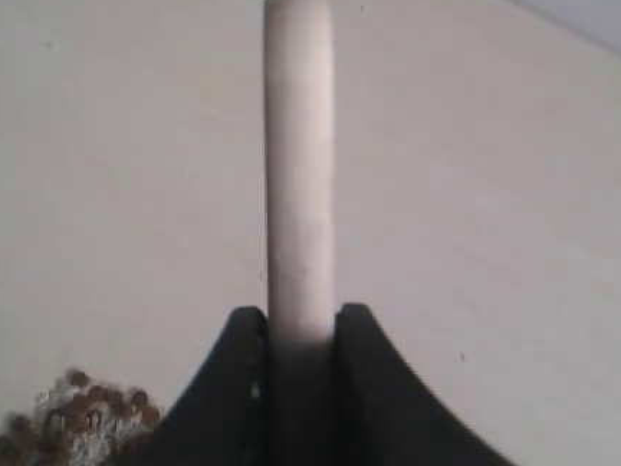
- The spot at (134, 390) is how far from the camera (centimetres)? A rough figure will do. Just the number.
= 34
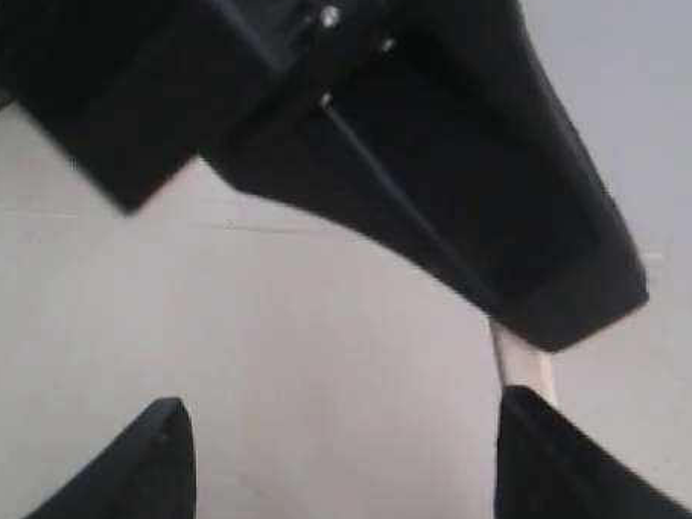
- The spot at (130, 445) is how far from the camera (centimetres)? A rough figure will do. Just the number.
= 10
